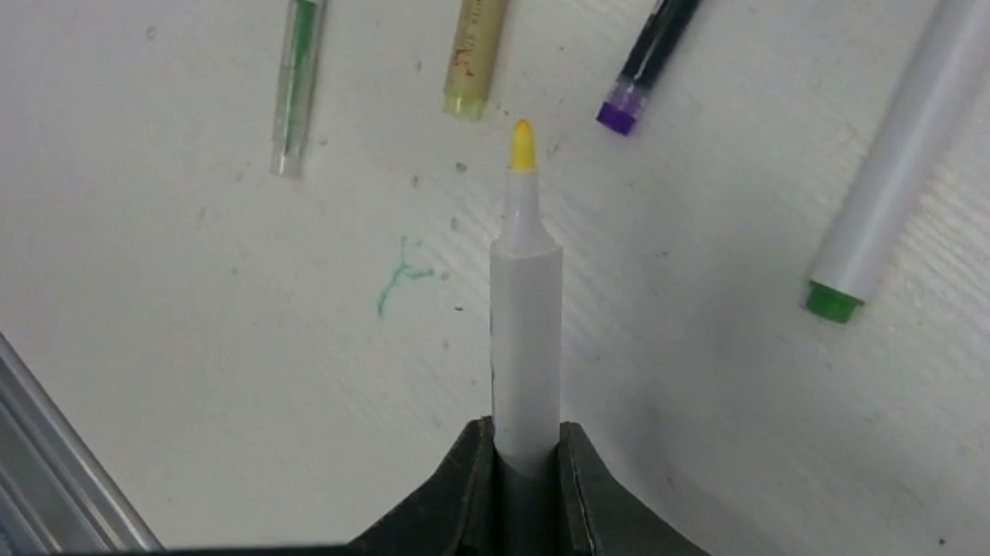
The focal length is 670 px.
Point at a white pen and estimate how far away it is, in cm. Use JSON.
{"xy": [528, 258], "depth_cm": 12.2}
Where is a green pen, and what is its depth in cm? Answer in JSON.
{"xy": [297, 65], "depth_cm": 20.7}
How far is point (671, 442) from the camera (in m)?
0.177
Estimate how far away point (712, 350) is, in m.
0.171
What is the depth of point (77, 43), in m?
0.249
